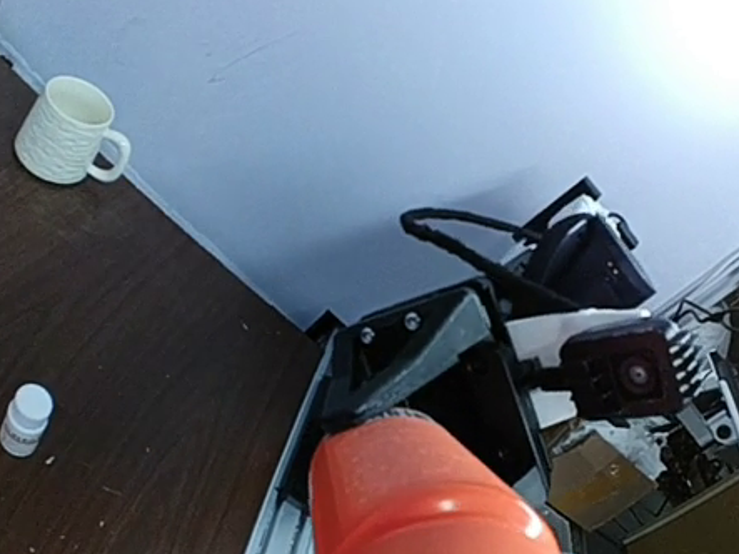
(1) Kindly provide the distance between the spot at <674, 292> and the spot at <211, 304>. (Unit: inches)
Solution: 23.6
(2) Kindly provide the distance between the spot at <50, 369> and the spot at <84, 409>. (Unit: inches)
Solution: 1.8
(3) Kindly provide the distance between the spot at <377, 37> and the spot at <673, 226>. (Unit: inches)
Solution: 17.2
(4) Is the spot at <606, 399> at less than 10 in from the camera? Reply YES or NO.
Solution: YES.
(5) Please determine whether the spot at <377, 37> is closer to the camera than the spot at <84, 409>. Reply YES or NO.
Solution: NO.
